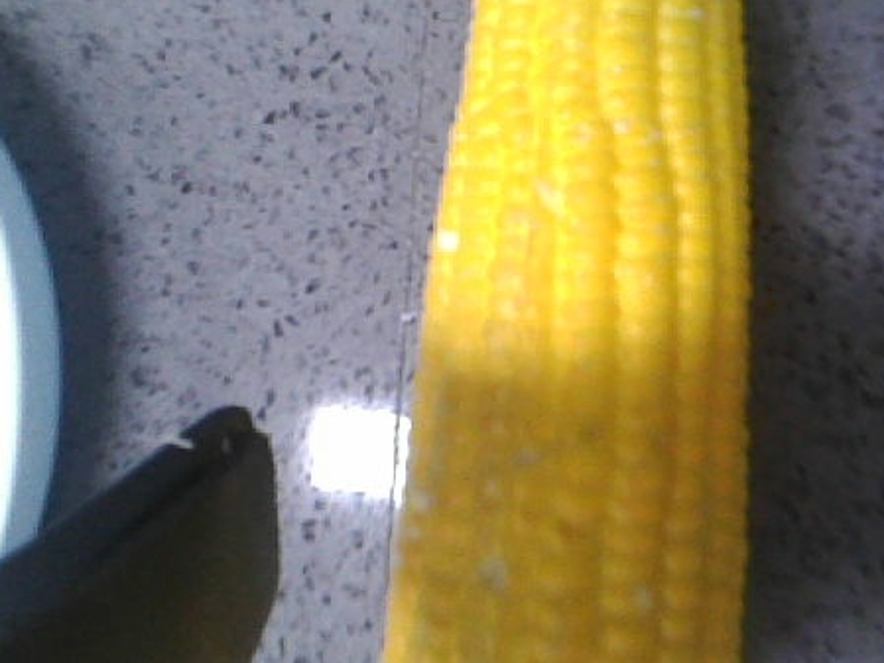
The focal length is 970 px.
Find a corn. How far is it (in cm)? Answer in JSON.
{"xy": [571, 532], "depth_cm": 12.4}
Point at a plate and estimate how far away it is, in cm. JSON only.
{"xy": [2, 286], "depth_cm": 18.1}
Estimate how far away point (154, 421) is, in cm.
19.4
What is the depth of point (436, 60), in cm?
18.5
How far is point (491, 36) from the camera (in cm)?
14.2
